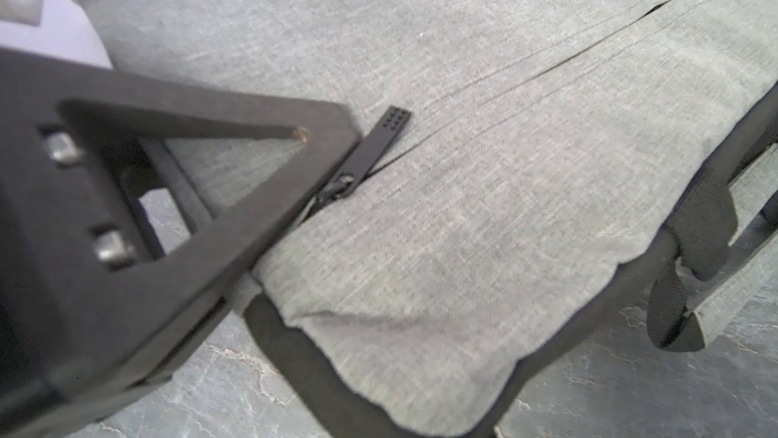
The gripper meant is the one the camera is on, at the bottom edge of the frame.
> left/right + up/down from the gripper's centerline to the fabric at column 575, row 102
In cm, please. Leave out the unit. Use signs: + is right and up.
5.4, 6.9
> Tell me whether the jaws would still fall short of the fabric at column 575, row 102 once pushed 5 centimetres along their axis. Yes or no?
yes
